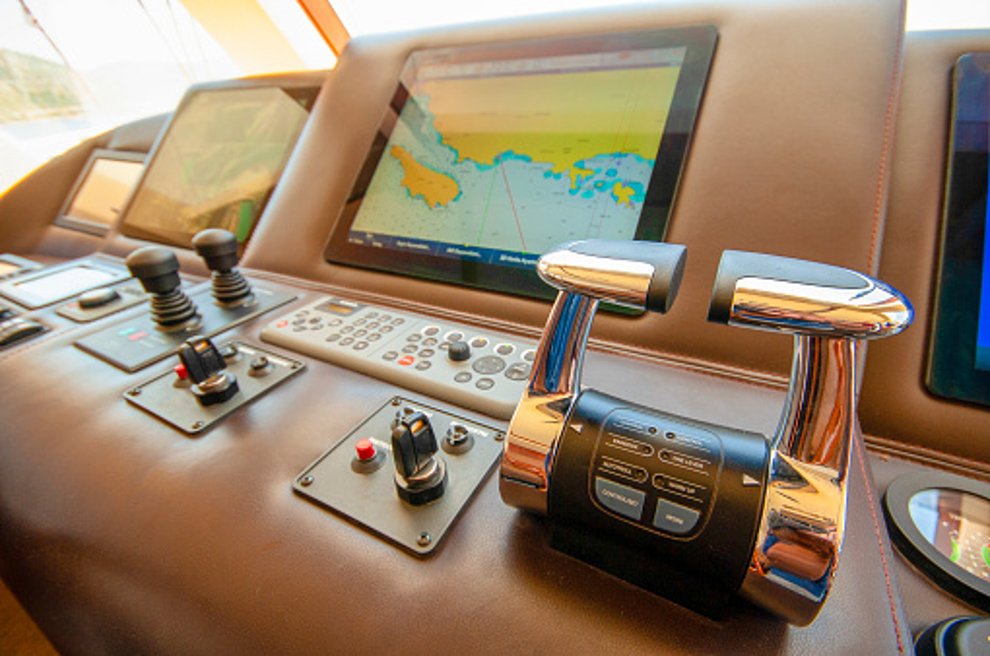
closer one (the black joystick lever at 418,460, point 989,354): the black joystick lever at 418,460
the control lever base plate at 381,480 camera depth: 312 millimeters
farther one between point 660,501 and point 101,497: point 101,497
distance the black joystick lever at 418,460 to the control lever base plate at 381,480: 42 millimeters
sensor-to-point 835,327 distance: 198 millimeters
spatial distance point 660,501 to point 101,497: 339 millimeters
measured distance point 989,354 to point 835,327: 277 millimeters
